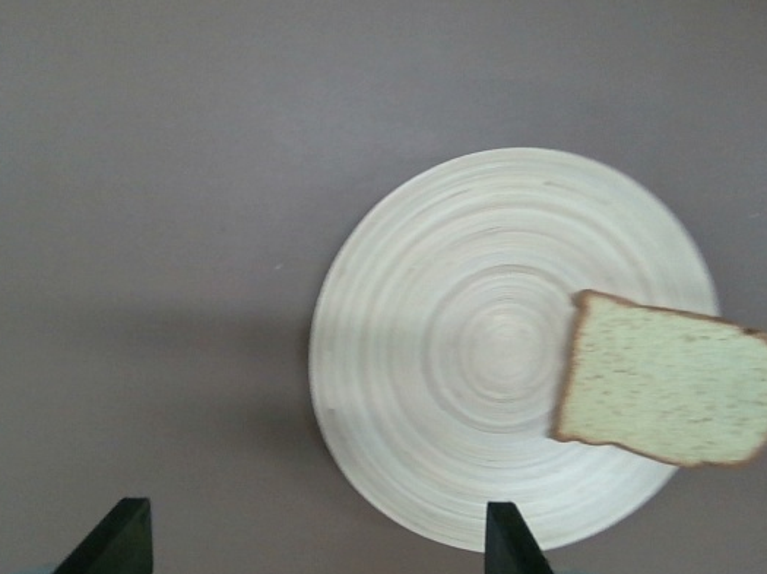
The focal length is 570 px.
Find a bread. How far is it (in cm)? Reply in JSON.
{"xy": [681, 387], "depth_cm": 39.8}
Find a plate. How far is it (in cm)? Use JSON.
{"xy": [444, 314], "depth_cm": 42.9}
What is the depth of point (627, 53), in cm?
41.7
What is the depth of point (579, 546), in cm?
46.9
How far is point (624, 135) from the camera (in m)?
0.426
